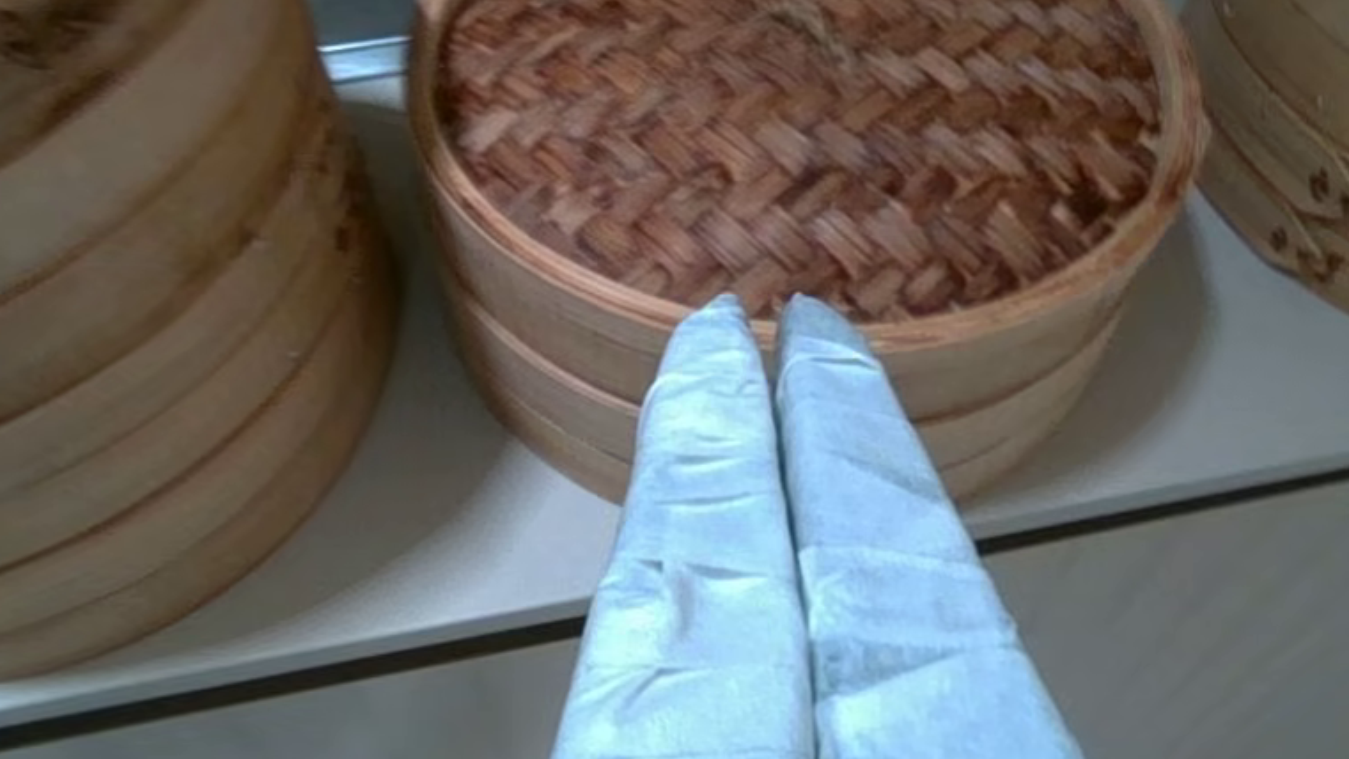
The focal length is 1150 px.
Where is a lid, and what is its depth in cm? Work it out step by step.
Pixel: (800, 87)
Edges: (440, 59), (1159, 119)
Size in pixels = √((1159 − 440)² + (119 − 59)²) = 721 px
Real size ≈ 24.3 cm
Distance from the camera = focal length × real size / size in pixels = 1150 × 24.3 / 721 = 38.8 cm
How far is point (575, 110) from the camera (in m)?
0.375
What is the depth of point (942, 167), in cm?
35.7
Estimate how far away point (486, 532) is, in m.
0.403
